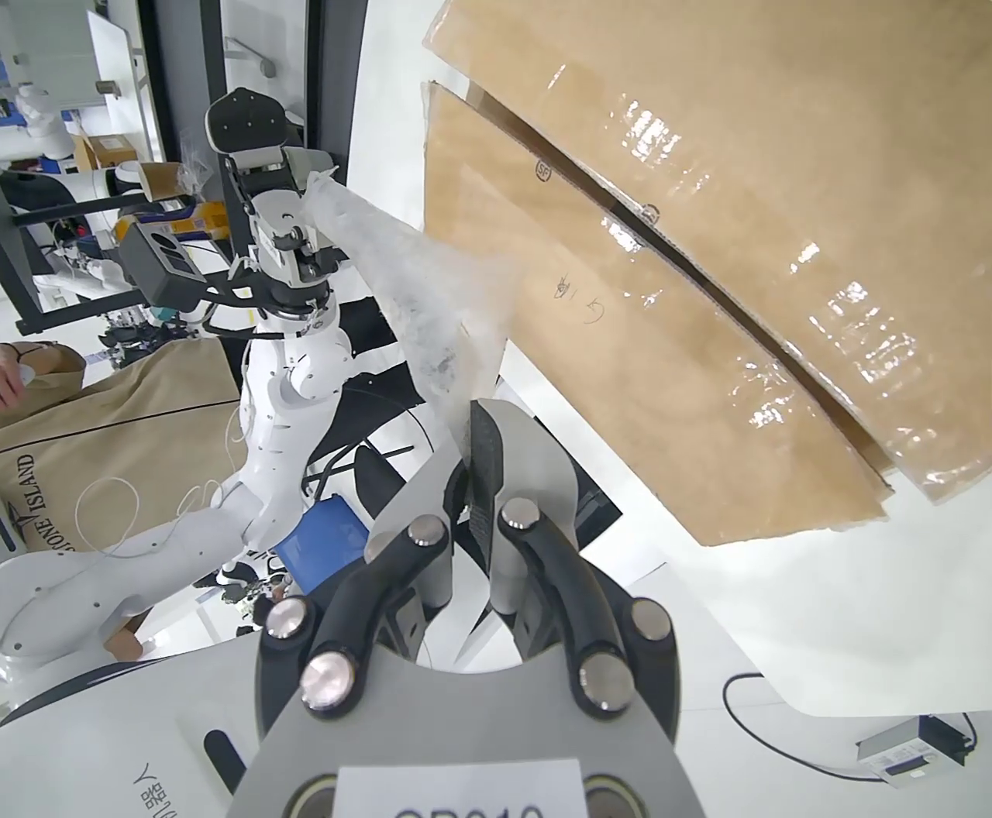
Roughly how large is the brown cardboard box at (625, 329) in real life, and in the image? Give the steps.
Actual size ≈ 31.0 cm
Opposite edges: (429, 116), (809, 529)
Size in pixels = √((809 − 429)² + (529 − 116)²) = 561 px
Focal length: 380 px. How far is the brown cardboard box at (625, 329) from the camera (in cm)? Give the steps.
Depth = focal length × actual size / size in pixels = 380 × 31.0 / 561 = 21.0 cm
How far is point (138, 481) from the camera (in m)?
0.676
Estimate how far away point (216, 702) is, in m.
0.324
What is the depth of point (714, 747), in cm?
138.2
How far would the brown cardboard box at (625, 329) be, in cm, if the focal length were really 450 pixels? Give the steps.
Depth = focal length × actual size / size in pixels = 450 × 31.0 / 561 = 24.9 cm
